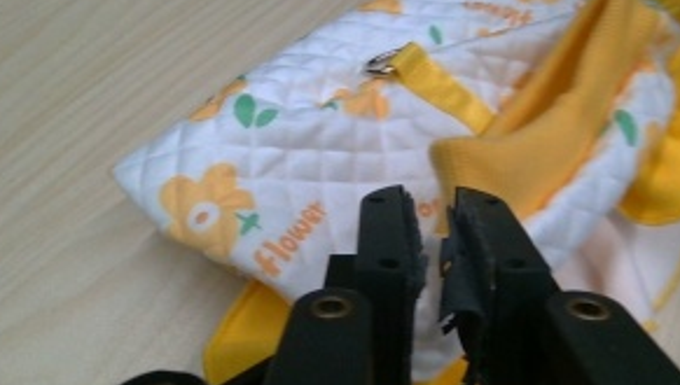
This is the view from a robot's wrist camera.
Operator: Please tell me the depth of the point at (85,127) as seen from the camera. Roughly is fine. Don't use digits.
Robot: eight inches
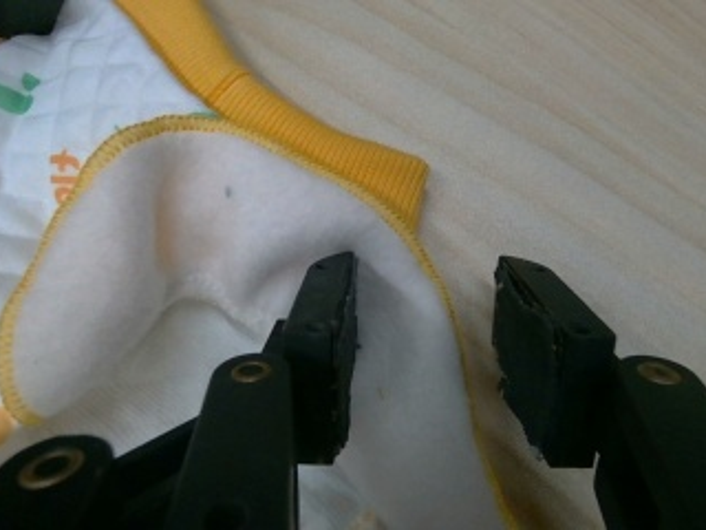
Operator: Please tell me the depth of the point at (546,418) as seen from the camera. Roughly is fine. Don't use digits.
Robot: three inches
